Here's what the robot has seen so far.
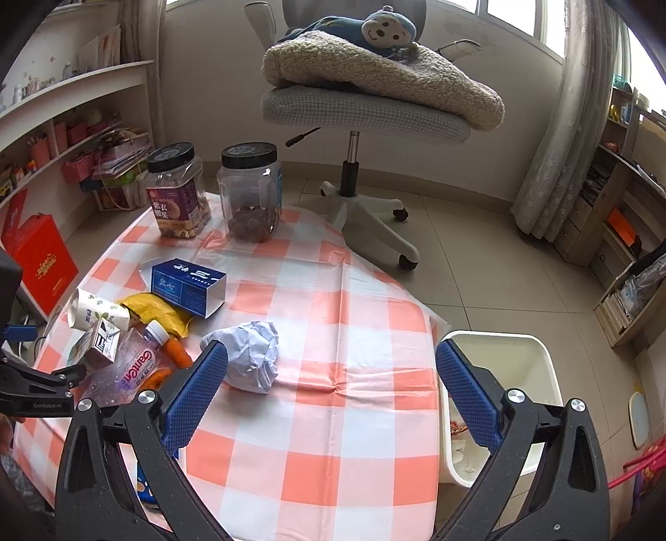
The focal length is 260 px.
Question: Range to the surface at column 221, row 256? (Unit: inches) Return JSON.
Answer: {"result_in": 15.8}

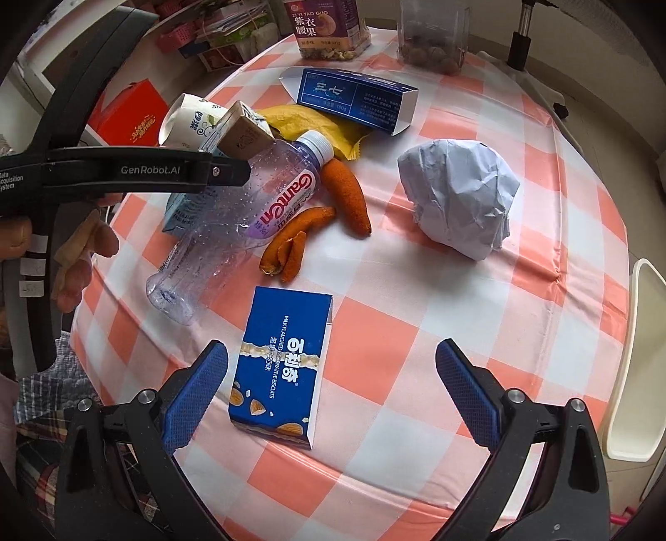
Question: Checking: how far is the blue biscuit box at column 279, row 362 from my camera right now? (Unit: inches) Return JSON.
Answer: {"result_in": 5.9}

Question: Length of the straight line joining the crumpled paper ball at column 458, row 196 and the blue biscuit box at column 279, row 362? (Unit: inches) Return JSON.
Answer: {"result_in": 5.7}

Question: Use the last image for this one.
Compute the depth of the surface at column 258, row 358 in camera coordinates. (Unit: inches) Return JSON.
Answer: {"result_in": 6.0}

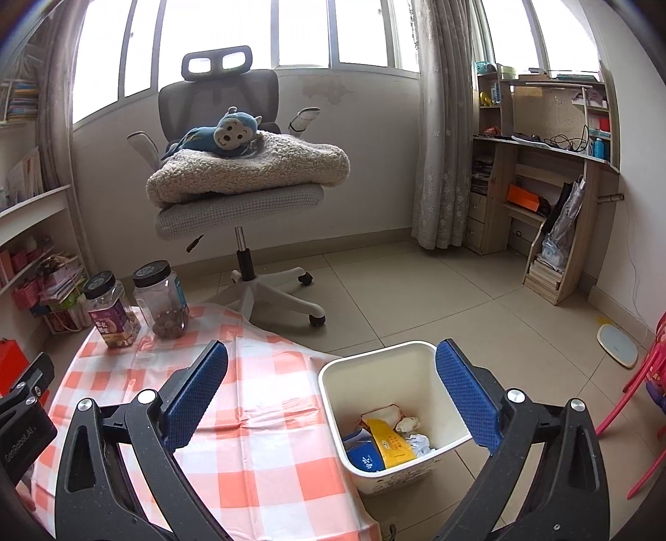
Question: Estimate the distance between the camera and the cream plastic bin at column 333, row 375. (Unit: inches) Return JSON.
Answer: {"result_in": 16.9}

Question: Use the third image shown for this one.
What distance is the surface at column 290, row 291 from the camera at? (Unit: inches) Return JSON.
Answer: {"result_in": 45.5}

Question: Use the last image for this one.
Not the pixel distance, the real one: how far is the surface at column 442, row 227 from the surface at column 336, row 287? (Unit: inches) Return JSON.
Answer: {"result_in": 27.6}

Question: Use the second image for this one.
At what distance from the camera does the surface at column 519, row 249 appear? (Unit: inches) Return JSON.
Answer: {"result_in": 6.3}

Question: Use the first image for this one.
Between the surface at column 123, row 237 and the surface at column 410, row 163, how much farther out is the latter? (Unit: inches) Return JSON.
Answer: {"result_in": 30.0}

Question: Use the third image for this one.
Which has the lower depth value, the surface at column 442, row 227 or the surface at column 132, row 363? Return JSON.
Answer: {"result": "surface at column 132, row 363"}

